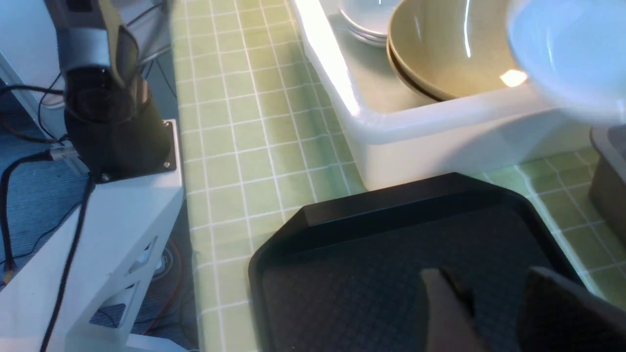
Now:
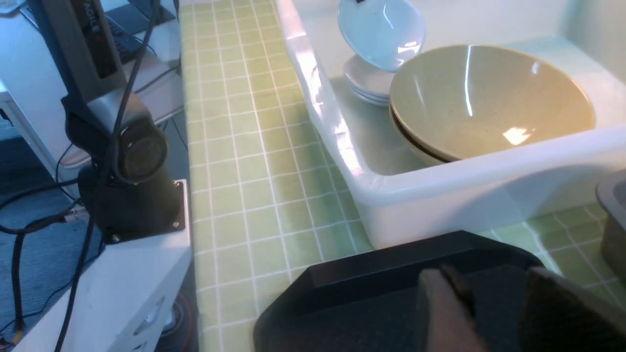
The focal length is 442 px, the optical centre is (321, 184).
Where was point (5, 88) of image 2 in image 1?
out of view
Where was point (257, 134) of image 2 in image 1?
[248, 74]
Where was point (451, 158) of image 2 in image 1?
[448, 97]
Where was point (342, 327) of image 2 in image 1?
[335, 264]
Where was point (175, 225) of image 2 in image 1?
[166, 165]
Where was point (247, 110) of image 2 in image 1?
[237, 48]
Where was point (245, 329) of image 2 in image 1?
[240, 266]
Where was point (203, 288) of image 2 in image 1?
[196, 227]
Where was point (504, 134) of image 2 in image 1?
[501, 76]
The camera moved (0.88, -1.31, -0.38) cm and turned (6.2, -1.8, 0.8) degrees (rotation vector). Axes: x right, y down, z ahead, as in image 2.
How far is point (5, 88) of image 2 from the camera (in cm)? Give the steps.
Same point in image 1: out of view, so can't triangulate
Depth by eye ≈ 104.1 cm
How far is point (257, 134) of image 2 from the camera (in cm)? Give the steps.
Same point in image 1: (248, 74)
Lens distortion: small
With the camera's turn undone = (248, 74) rotated by (-6.2, 1.8, -0.8) degrees = (262, 125)
Parallax in y = 125 − 134 = -9 px, too small to triangulate
Depth by eye ≈ 67.0 cm
